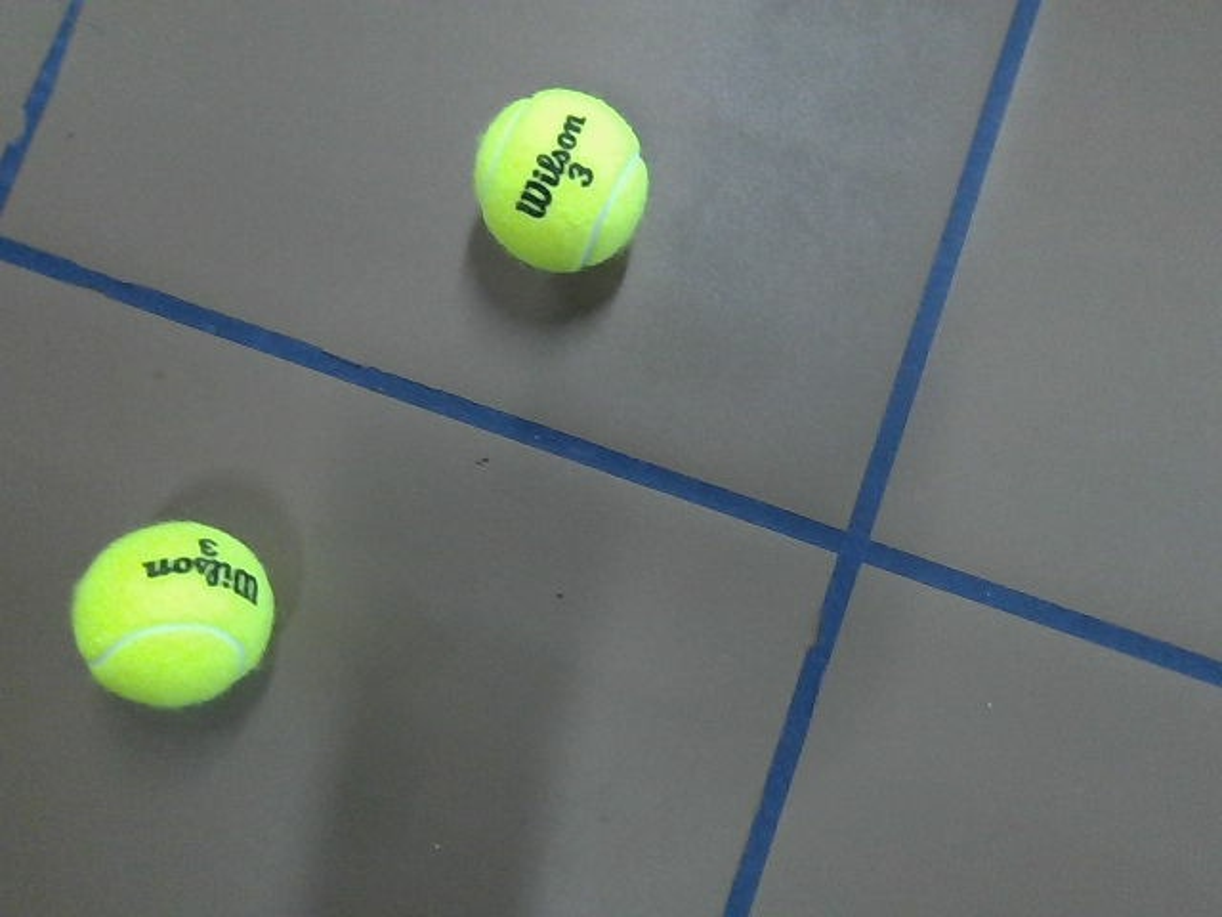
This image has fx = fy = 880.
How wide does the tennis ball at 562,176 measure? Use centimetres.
Around 6.4 centimetres across.
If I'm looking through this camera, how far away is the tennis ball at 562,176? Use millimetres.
Somewhere near 323 millimetres.
